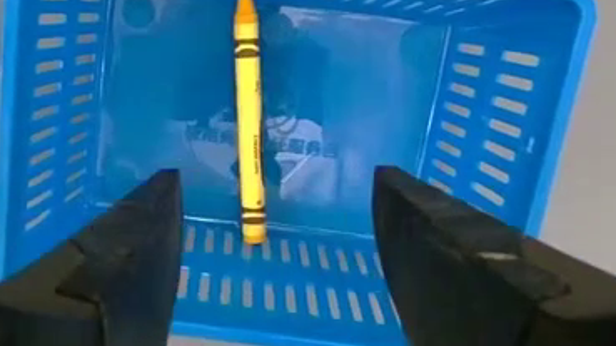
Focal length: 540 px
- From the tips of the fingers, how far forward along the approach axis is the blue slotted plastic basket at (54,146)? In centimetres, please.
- 6.0 centimetres
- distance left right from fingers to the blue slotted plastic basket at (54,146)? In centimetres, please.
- Left: 6.6 centimetres
